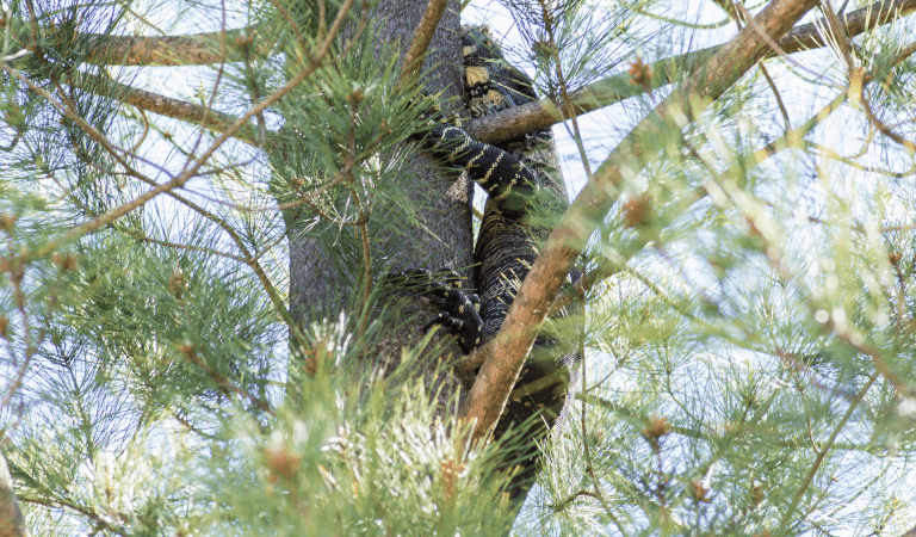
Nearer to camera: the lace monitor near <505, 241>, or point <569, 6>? point <569, 6>
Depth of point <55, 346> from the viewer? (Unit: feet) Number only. 5.1
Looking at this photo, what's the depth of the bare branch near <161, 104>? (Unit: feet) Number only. 5.9
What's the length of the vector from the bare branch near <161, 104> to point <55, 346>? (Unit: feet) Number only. 1.6
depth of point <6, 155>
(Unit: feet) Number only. 4.7
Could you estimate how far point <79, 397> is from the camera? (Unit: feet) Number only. 5.0
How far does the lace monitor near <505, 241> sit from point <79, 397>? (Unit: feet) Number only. 3.1
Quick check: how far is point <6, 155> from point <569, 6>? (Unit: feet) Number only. 2.6
